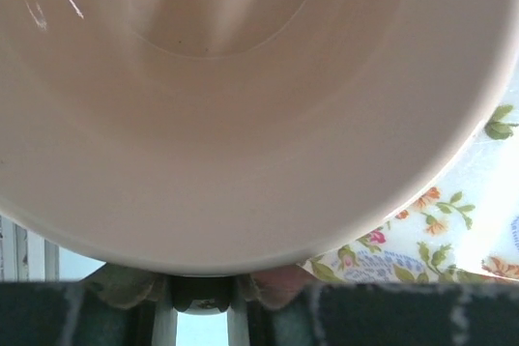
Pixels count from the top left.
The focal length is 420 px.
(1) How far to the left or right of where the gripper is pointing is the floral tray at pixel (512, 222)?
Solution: 0.107 metres to the right.
